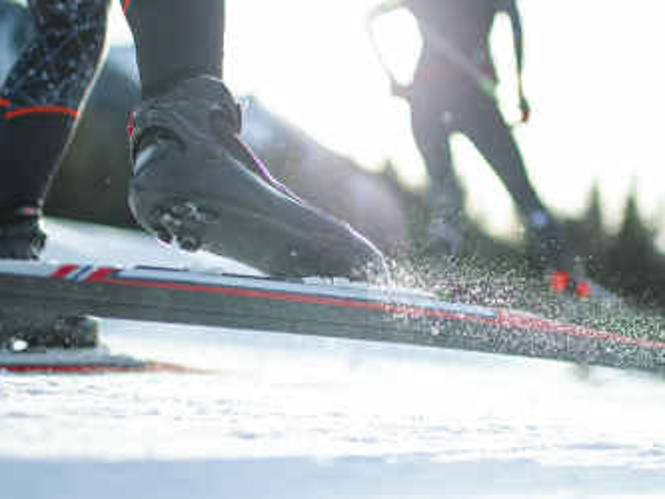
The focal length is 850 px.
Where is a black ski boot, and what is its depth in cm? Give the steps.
Location: (230, 192)
Edges: (132, 120), (386, 278)
Size in the image = √((386 − 132)² + (278 − 120)²) = 299 px
True size ≈ 28.0 cm
Depth = focal length × true size ÷ size in the image = 850 × 28.0 ÷ 299 = 79.6 cm
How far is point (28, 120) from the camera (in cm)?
86.4
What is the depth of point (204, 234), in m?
0.784
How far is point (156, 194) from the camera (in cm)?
77.2
